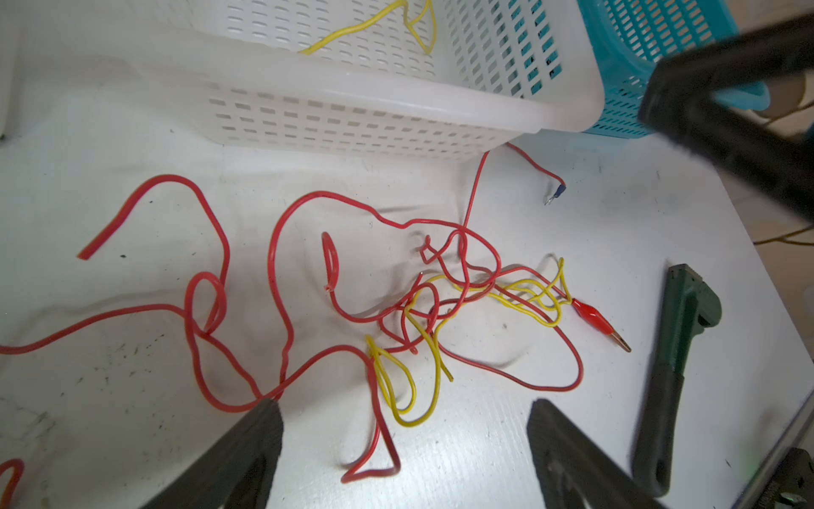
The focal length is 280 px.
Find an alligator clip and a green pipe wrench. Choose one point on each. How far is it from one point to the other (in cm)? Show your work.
Alligator clip: pixel (595, 317), depth: about 25.3 cm
Green pipe wrench: pixel (674, 352), depth: about 27.7 cm
Offset across the image: about 10.2 cm
Depth offset = 27.7 - 25.3 = 2.4 cm
Distance = sqrt(offset across the image^2 + depth offset^2) = sqrt(10.2^2 + 2.4^2) = 10.5 cm
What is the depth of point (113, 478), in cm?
13.0
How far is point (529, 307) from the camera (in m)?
0.244
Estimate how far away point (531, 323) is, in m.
0.239
